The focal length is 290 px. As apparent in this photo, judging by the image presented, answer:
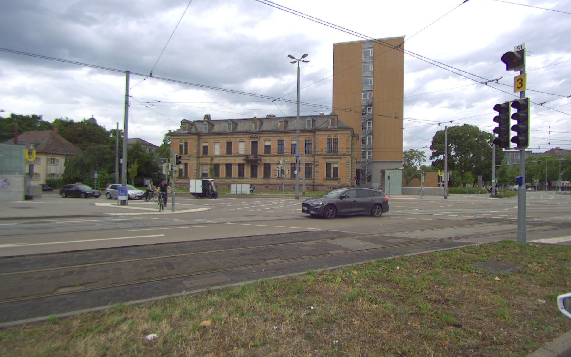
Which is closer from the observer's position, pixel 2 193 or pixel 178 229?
pixel 178 229

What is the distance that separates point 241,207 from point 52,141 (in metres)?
67.9

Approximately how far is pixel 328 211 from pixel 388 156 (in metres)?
66.2

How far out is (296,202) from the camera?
75.7 ft

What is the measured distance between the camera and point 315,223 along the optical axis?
35.5 ft

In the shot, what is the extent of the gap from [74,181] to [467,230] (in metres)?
68.5

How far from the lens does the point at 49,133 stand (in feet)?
214

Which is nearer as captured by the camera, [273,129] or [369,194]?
[369,194]

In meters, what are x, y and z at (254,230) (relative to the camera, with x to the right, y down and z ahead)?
(-1.06, 1.52, 9.31)

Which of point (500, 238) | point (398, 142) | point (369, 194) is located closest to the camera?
point (500, 238)

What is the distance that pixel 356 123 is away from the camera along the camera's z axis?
3034 inches

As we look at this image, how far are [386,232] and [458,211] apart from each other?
10.6m

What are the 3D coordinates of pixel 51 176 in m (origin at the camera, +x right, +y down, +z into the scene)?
(-49.10, -0.86, 60.80)

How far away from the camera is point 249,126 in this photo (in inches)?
2217

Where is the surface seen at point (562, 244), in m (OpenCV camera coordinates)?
(6.47, 1.44, 6.90)

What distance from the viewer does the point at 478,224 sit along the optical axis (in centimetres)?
1138

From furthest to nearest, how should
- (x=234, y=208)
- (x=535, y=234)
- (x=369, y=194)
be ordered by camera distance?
(x=234, y=208) > (x=369, y=194) > (x=535, y=234)

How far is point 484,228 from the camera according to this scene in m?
10.3

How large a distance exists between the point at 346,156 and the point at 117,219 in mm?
42494

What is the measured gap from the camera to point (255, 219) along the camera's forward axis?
39.8ft

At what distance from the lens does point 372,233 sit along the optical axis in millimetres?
9145

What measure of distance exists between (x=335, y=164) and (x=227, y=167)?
2073cm

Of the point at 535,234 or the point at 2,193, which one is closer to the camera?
the point at 535,234
